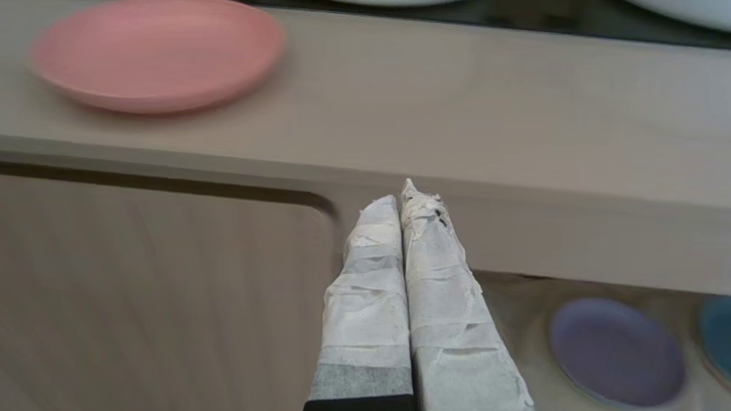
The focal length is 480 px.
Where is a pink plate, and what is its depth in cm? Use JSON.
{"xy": [158, 50], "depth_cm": 44.2}
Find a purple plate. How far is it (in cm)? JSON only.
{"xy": [615, 350], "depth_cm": 72.4}
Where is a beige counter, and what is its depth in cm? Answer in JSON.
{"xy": [551, 121], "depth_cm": 39.5}
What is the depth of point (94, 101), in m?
0.349
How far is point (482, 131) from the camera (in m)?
0.377
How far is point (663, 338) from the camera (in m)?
0.729
